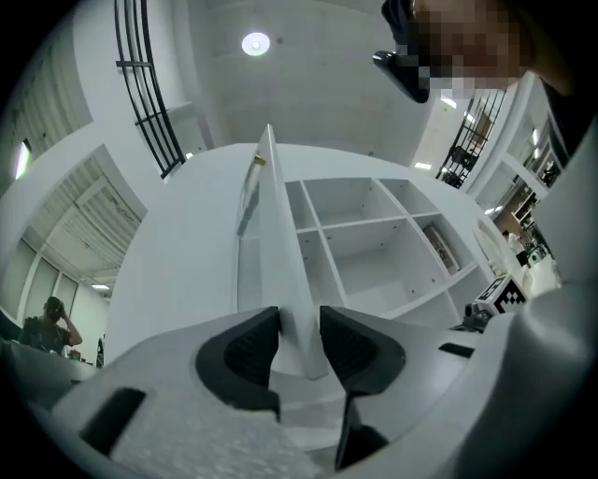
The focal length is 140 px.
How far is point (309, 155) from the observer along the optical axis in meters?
1.451

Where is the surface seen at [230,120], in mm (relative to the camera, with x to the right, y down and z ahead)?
(-2142, -3662, 3346)

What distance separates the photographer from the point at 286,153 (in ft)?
4.882

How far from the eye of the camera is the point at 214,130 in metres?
2.591

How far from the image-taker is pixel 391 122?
3.520 m

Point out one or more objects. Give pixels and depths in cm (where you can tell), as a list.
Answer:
- open door [275, 243]
- cabinet [360, 223]: 48.8 cm

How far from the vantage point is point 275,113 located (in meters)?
3.459

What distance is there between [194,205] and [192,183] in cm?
43.7

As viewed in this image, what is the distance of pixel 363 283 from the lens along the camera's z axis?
0.596 m

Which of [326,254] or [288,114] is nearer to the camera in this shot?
[326,254]

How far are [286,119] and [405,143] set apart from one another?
422.9cm

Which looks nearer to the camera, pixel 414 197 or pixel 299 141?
pixel 414 197

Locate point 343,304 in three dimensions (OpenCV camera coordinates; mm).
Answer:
(109, 165, 322)

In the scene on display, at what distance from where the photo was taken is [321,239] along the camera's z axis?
44.1cm

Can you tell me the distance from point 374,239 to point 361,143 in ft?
18.036

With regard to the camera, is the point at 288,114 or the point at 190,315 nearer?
the point at 190,315

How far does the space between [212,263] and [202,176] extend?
3.754 ft

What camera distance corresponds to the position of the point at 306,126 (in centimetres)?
389.3
